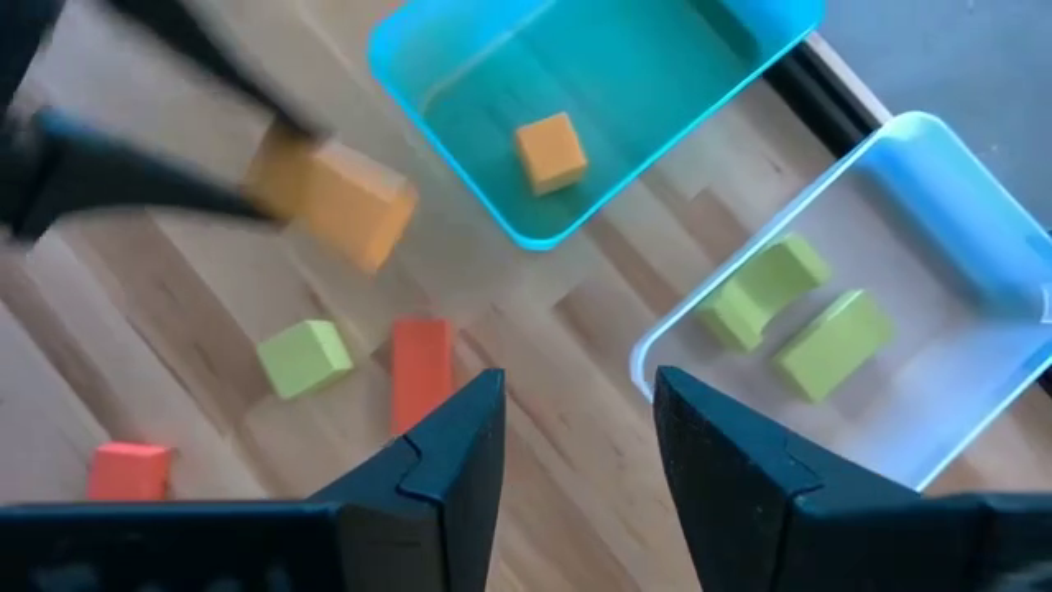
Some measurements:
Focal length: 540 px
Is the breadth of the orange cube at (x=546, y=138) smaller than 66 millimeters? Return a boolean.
true
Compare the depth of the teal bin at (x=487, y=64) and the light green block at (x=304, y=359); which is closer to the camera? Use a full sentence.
The nearer to the camera, of the teal bin at (x=487, y=64) and the light green block at (x=304, y=359), is the light green block.
